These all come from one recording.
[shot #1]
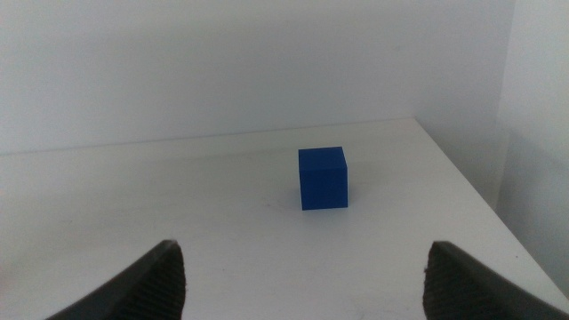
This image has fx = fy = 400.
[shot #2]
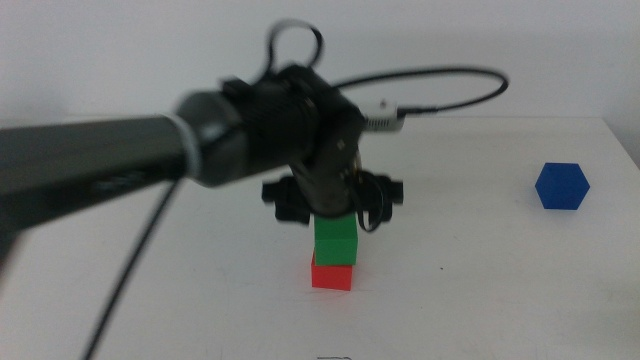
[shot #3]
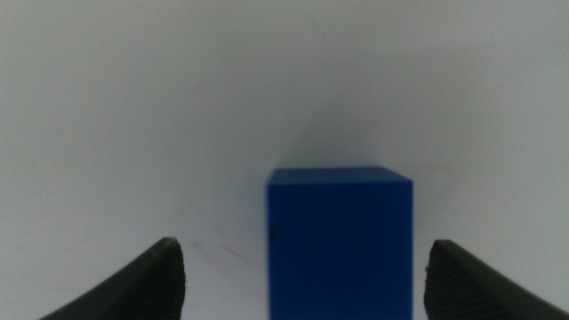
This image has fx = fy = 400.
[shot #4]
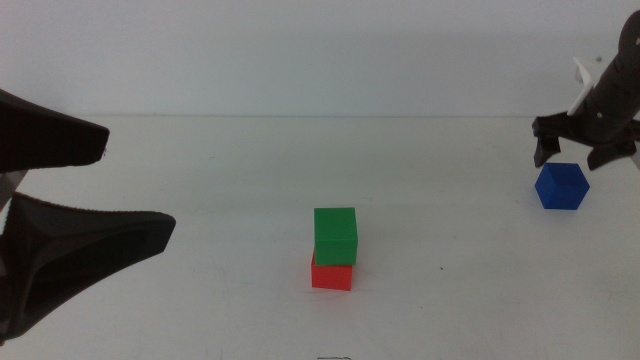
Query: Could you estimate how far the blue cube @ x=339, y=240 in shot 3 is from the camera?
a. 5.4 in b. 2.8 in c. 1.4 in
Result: a
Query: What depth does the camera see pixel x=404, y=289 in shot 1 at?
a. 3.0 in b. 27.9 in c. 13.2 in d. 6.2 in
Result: c
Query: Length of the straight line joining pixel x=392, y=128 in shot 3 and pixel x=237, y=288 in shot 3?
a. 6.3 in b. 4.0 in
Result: b
